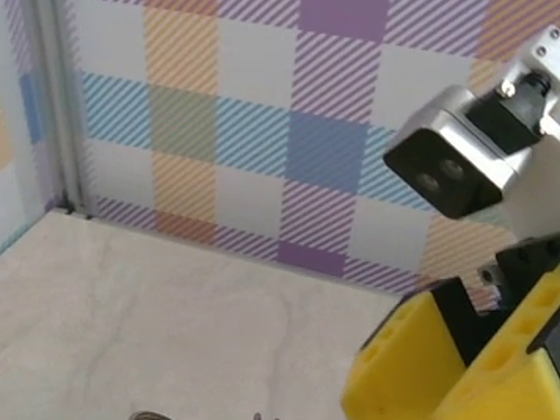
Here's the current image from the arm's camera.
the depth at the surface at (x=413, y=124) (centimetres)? 23.7 cm
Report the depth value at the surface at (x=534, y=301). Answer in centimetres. 18.1 cm
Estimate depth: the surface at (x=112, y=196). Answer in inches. 33.0 in
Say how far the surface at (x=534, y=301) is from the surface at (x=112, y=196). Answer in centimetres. 72.6 cm
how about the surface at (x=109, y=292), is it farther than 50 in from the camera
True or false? False
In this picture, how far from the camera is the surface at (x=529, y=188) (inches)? 9.2 in
